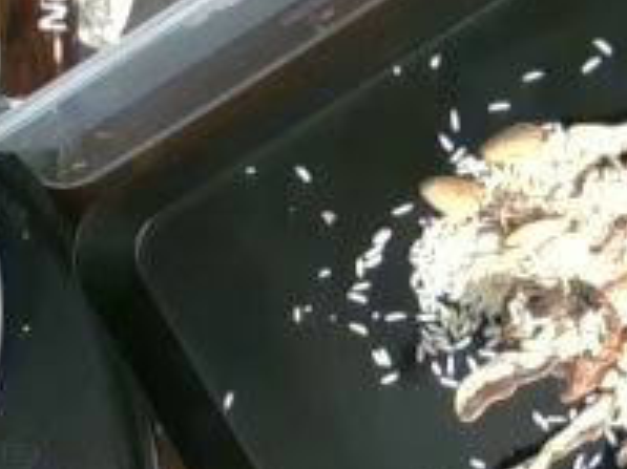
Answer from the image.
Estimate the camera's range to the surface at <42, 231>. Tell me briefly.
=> The surface at <42, 231> has a depth from the camera of 0.368 meters.
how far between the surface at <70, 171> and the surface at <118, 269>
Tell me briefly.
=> A string stretched from the surface at <70, 171> to the surface at <118, 269> would measure 0.039 meters.
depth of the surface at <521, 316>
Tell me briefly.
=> From the lens, the surface at <521, 316> is about 0.350 meters away.
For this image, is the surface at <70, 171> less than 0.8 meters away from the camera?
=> Yes
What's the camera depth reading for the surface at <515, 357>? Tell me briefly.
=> The depth of the surface at <515, 357> is 0.352 meters.
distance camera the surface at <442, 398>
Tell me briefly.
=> The surface at <442, 398> has a depth from the camera of 0.358 meters.
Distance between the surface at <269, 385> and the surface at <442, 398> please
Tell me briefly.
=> The distance separating the surface at <269, 385> and the surface at <442, 398> is roughly 0.059 meters.
